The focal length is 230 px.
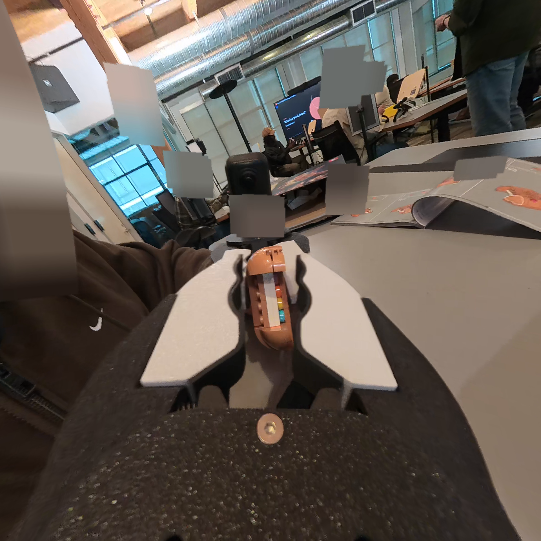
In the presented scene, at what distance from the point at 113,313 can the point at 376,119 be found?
2170 millimetres

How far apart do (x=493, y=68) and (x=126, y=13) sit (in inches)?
177.09

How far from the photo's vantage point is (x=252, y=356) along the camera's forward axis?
0.882 feet

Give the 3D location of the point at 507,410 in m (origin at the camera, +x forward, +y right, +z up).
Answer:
(0.140, 0.146, -0.086)

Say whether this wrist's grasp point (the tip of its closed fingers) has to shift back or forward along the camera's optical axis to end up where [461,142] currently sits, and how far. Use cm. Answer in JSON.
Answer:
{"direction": "forward", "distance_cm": 43.7}

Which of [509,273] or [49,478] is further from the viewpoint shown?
[509,273]

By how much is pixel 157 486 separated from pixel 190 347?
34 millimetres

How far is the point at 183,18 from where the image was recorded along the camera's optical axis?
381.6cm

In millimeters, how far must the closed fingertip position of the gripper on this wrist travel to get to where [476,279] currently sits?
224

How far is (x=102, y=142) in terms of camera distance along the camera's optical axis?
410.4 cm

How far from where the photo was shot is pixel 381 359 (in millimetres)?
70

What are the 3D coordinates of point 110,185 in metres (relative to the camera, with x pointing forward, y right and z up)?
(4.481, -3.151, 1.672)

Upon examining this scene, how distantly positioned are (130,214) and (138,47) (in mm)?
2793

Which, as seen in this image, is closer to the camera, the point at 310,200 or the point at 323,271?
the point at 323,271

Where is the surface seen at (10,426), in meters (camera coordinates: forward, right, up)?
(0.139, -0.159, -0.095)

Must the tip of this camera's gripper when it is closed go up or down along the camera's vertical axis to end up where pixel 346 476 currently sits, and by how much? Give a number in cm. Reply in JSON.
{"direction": "down", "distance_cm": 4.8}

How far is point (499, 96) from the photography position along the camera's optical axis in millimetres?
1405

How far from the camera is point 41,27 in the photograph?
2597 millimetres

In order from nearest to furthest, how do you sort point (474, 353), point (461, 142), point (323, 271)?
point (323, 271)
point (474, 353)
point (461, 142)

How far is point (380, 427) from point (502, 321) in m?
0.212

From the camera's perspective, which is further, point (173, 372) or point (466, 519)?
point (173, 372)

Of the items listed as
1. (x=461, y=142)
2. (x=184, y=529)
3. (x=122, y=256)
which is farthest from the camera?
(x=461, y=142)

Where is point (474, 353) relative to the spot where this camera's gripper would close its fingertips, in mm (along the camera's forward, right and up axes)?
(30, 157, -72)

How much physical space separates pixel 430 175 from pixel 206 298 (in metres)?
0.584

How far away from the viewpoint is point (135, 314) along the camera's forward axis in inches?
11.06

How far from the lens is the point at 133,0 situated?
308.8cm

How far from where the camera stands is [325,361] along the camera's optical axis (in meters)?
0.068
